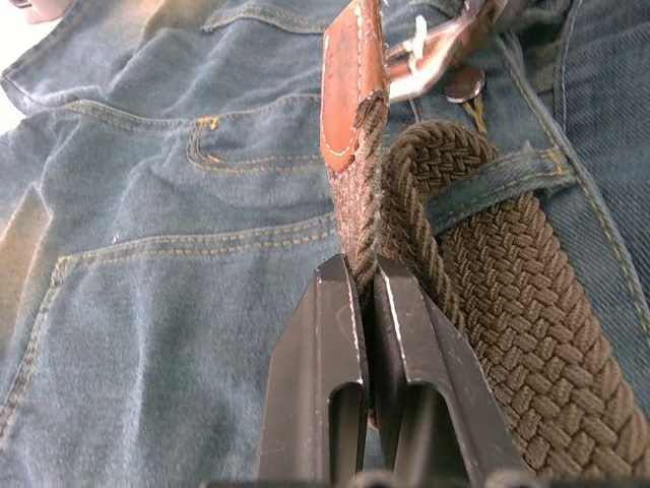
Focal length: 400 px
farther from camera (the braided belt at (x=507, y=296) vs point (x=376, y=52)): the braided belt at (x=507, y=296)
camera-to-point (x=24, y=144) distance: 27 cm
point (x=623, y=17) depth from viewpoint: 15 cm
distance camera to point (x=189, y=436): 14 cm
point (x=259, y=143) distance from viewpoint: 19 cm
